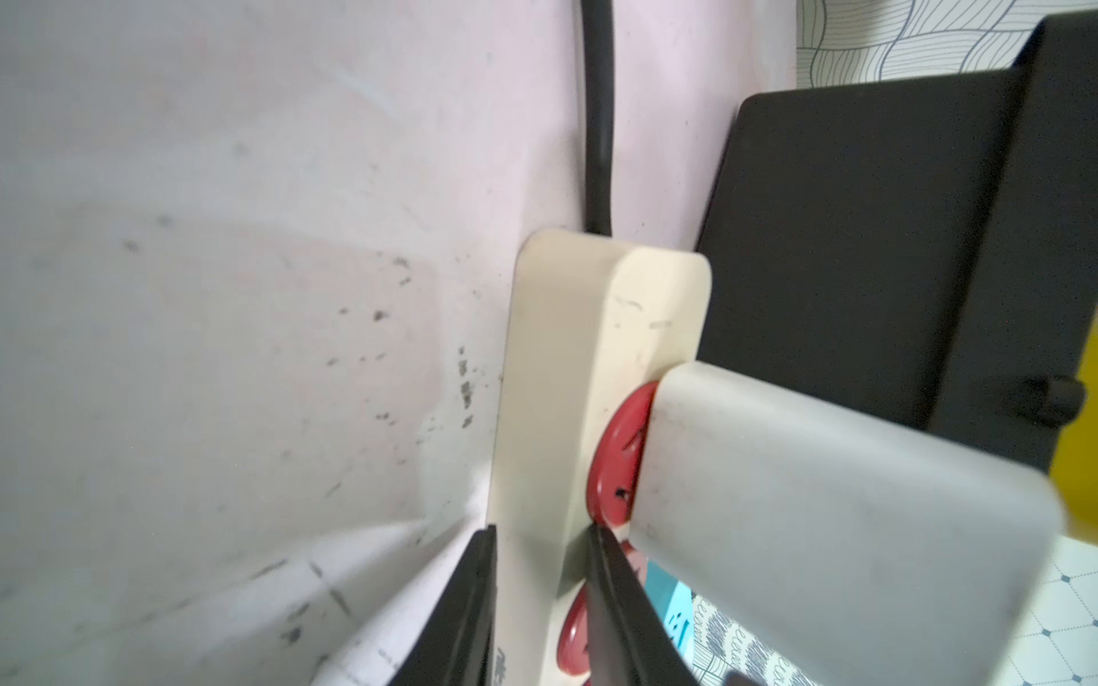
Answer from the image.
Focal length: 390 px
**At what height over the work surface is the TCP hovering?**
Approximately 2.0 cm.

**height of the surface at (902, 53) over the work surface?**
Approximately 6.7 cm.

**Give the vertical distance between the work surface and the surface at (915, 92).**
Approximately 7.1 cm.

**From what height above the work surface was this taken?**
Approximately 5.8 cm.

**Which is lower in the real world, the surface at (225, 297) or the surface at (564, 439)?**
The surface at (225, 297).

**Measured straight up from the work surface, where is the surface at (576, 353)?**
Approximately 2.3 cm.

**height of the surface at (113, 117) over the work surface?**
Approximately 0.0 cm.

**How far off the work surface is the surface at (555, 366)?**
Approximately 1.8 cm.

